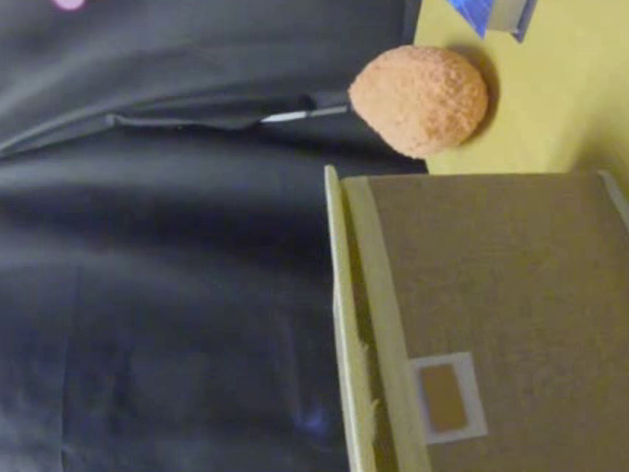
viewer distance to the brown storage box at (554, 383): 17 centimetres
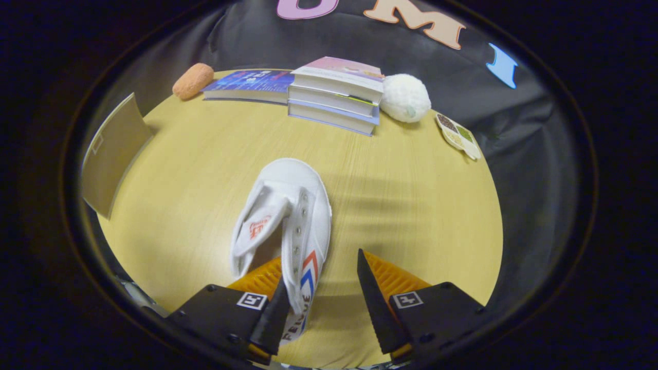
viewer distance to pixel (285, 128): 27 centimetres
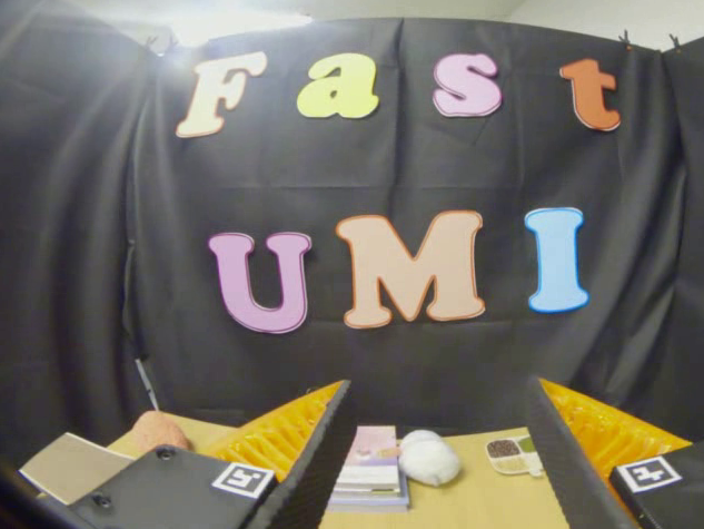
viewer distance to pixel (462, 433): 93 centimetres
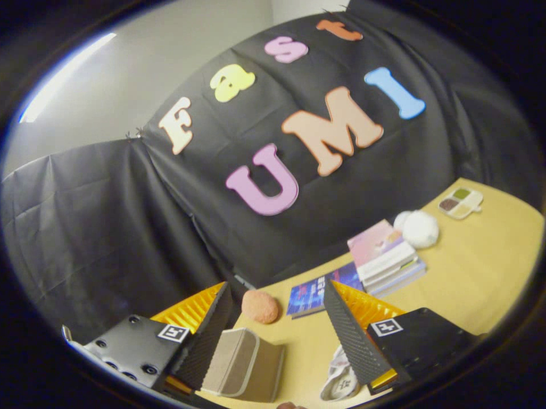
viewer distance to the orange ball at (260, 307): 57 centimetres
